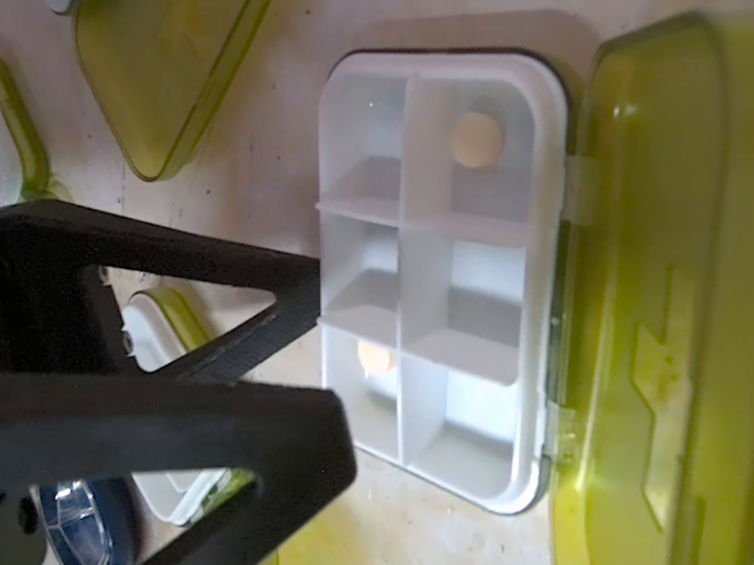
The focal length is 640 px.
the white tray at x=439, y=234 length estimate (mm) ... 93
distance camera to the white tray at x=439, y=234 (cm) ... 14.3
